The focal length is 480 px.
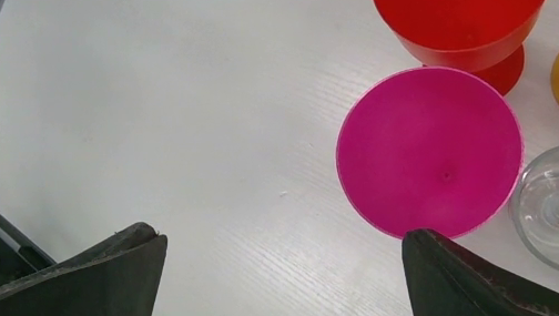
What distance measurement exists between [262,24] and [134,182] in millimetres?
206

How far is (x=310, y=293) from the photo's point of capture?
407mm

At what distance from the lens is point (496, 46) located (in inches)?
8.64

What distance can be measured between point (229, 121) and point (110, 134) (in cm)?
14.6

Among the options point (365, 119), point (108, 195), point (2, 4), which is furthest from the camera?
point (2, 4)

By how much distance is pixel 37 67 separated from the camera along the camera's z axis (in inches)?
22.71

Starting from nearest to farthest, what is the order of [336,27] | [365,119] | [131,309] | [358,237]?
[131,309]
[365,119]
[358,237]
[336,27]

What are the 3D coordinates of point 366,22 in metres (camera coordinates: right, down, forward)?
(0.075, -0.116, 0.414)

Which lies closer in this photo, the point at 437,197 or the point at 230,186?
the point at 437,197

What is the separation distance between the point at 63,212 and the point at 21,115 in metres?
0.138

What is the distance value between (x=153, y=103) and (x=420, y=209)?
0.317 m

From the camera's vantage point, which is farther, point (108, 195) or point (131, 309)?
point (108, 195)

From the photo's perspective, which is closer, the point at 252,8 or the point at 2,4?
the point at 252,8

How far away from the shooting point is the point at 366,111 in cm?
24.3

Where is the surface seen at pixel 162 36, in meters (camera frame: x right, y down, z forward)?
(-0.121, -0.126, 0.504)

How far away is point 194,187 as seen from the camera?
1.532 feet

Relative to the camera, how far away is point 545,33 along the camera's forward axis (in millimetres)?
355

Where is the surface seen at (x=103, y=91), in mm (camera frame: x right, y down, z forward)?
(-192, -72, 529)

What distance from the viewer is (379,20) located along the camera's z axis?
41.0 centimetres

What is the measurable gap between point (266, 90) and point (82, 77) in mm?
233

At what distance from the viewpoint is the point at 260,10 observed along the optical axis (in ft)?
1.507

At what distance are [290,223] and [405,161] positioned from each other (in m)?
0.155

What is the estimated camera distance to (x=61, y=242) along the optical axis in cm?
52.9
